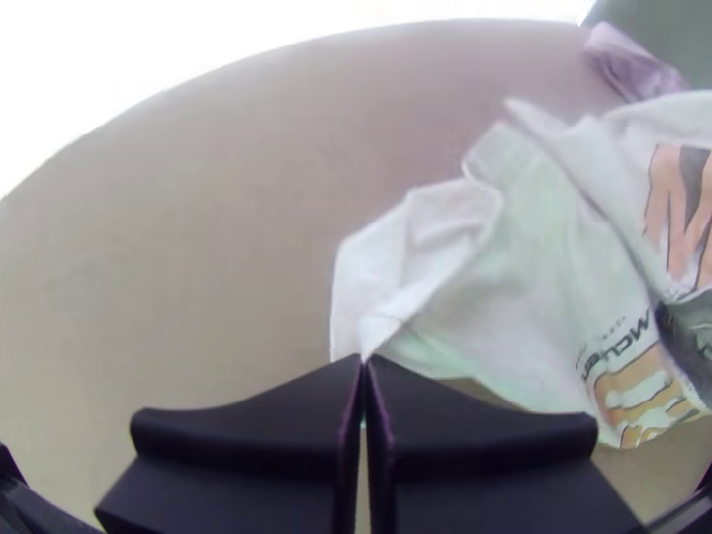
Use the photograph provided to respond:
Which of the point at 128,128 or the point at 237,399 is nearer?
the point at 237,399

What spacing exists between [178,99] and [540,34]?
46.7 centimetres

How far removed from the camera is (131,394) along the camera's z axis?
6.87 inches

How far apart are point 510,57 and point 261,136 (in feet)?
0.97

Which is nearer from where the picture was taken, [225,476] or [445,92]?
[225,476]

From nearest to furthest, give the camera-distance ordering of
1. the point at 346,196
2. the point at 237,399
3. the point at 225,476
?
the point at 225,476 < the point at 237,399 < the point at 346,196

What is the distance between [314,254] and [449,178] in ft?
0.38

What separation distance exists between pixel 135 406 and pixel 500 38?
0.51 metres

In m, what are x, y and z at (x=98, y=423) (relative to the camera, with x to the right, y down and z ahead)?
(-0.176, 0.105, 0.164)

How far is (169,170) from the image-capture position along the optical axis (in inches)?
8.88

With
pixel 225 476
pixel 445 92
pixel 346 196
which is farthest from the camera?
pixel 445 92

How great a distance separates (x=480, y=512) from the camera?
34mm

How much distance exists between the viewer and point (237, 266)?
0.21 meters

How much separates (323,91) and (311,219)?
0.403 ft

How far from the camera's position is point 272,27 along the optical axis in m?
0.32

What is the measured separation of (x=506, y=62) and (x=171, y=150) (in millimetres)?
351

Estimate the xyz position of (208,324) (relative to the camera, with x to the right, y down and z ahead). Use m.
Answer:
(-0.091, 0.035, 0.194)

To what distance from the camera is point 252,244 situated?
0.699 ft

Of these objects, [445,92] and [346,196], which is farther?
[445,92]

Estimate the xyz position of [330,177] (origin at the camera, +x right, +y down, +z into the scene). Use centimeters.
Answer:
(-1.8, -6.3, 23.4)

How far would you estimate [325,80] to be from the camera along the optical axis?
26.5 centimetres

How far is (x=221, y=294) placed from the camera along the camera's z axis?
201 mm

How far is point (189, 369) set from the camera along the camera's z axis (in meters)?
0.18
